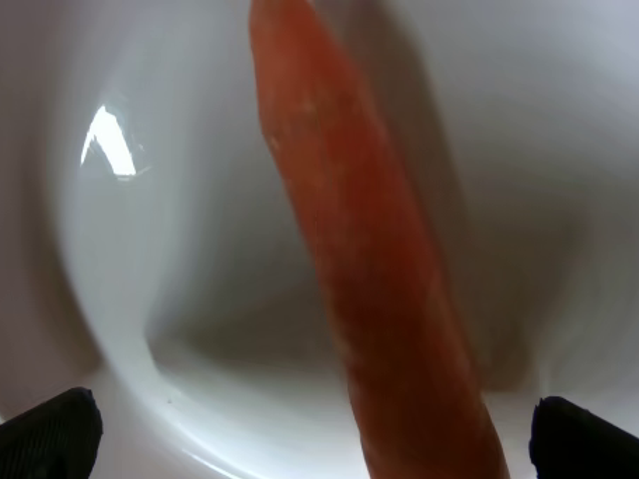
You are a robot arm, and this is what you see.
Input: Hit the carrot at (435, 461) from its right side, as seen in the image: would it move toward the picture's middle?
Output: yes
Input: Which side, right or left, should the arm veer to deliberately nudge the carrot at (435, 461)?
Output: right
